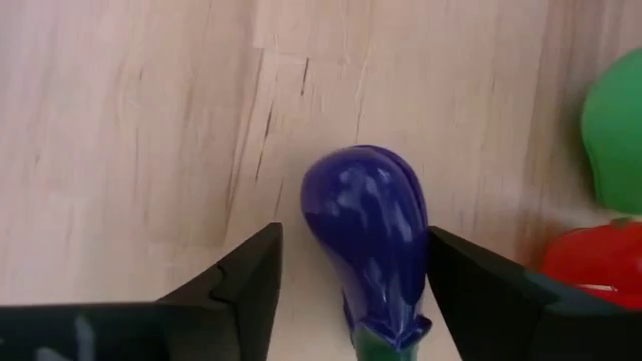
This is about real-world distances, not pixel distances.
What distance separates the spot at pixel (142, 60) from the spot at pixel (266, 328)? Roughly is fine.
0.10 m.

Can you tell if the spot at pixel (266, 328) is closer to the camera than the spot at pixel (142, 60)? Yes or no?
Yes.

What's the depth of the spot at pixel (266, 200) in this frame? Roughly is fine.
0.12 m.

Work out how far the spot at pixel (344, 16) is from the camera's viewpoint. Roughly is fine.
0.13 m.

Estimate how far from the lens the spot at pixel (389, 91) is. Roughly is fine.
0.13 m.

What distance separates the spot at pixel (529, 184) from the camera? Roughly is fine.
0.13 m.

